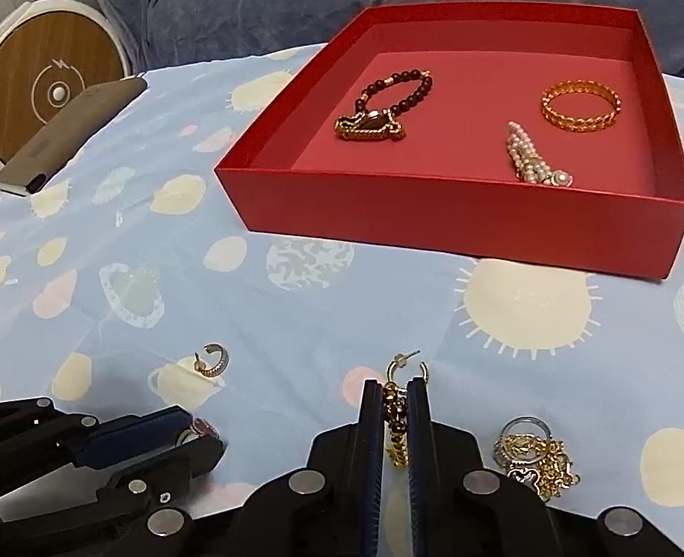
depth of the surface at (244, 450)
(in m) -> 0.189 metres
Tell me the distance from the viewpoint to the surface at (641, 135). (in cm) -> 24.0 centimetres
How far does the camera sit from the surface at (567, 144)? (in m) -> 0.254 metres
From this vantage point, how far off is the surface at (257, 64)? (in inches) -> 17.1 inches
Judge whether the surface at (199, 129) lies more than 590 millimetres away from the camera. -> Nope
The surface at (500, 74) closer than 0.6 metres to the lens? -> Yep
